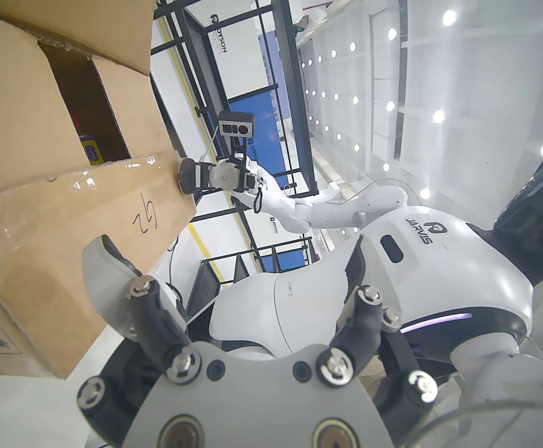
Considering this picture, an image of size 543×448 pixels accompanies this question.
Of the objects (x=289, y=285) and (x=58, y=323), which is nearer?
(x=58, y=323)

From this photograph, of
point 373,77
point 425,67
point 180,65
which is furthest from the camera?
point 373,77

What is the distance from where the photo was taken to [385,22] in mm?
3570

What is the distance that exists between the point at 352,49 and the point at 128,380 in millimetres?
6125

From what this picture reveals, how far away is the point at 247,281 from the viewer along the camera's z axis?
1.816 ft

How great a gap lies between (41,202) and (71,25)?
0.552 ft

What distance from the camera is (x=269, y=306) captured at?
18.24 inches

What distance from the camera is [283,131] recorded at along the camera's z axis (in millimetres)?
2719

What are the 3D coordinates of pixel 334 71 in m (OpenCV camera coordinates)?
(1.836, -3.871, 4.841)

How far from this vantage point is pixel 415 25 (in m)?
3.20

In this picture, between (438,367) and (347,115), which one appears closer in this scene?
(438,367)

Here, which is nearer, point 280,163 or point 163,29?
point 163,29

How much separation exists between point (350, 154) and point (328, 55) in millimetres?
2470

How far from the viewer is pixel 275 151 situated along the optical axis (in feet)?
9.38

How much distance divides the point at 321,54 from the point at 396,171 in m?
3.53

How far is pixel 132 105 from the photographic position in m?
0.24

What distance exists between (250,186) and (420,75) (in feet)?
16.88

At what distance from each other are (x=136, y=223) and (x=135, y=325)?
180 millimetres

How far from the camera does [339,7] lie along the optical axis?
365.3cm

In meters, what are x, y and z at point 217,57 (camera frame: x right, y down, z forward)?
(-0.479, -1.937, 2.226)

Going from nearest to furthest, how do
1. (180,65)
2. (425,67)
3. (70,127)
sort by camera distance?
(70,127), (180,65), (425,67)

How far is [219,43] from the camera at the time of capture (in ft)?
7.07

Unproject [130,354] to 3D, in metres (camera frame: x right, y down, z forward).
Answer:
(-0.050, 0.048, 0.075)
